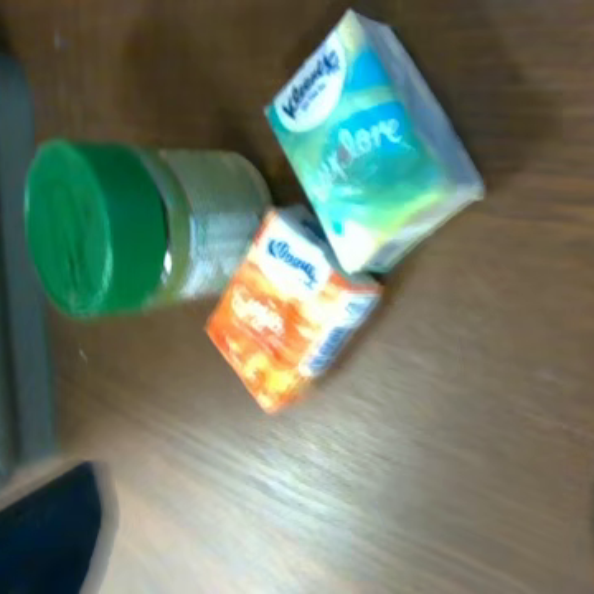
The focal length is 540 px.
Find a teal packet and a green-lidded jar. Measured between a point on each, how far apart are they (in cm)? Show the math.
Teal packet: pixel (360, 124), depth ≈ 17.6 cm
Green-lidded jar: pixel (144, 215), depth ≈ 19.0 cm
Gap in the image plane ≈ 8.1 cm
Depth gap = 19.0 - 17.6 = 1.4 cm
Straight-line distance = √(gap in the image plane² + depth gap²) = √(8.1² + 1.4²) = 8.2 cm
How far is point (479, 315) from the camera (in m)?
0.19
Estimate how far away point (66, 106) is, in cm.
35.0
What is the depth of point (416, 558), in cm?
22.8
